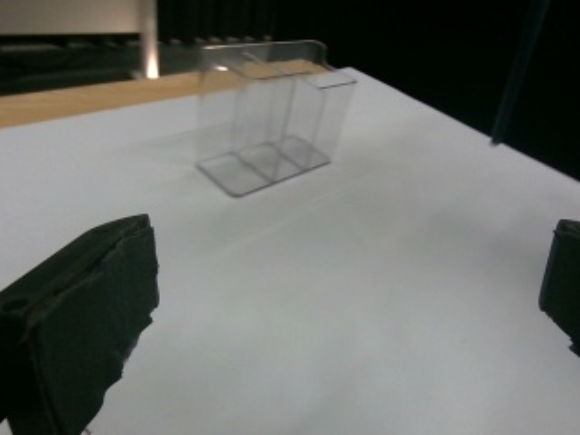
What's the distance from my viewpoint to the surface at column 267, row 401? 20.3 cm.
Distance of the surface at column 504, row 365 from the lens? 24.7 cm.
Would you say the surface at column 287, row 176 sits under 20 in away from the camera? Yes.
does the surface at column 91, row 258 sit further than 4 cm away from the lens Yes.
